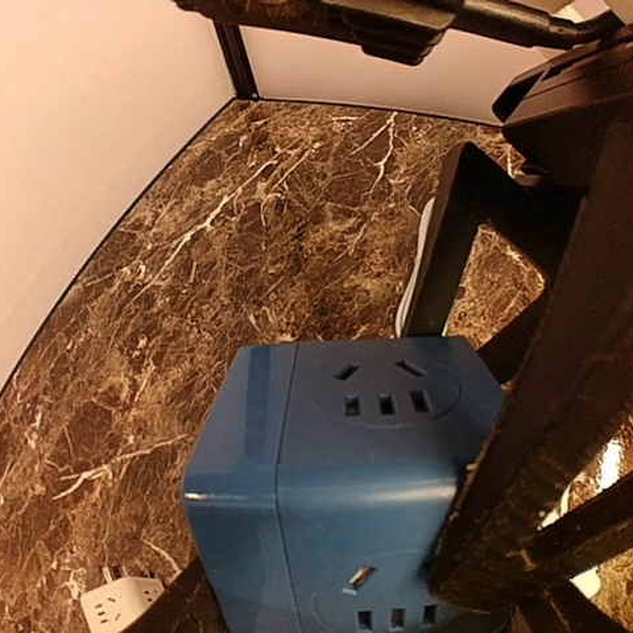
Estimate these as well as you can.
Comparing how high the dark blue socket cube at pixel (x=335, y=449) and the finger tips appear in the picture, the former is higher.
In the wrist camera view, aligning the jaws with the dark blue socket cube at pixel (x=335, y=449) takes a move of 0.007 m left and 0.039 m up.
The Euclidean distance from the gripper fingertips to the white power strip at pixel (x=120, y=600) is 0.287 m.
